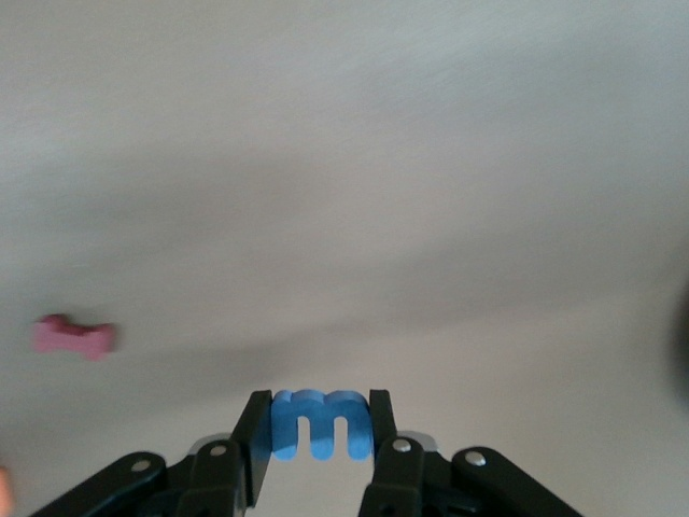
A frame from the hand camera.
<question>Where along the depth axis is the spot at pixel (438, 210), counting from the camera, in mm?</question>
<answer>221</answer>
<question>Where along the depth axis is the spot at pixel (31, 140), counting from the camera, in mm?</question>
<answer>181</answer>
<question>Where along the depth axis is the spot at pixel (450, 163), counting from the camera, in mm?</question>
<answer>214</answer>
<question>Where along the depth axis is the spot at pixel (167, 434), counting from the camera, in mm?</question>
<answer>236</answer>
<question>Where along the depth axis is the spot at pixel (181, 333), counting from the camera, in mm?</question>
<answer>219</answer>
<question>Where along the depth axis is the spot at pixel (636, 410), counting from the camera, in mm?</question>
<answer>288</answer>
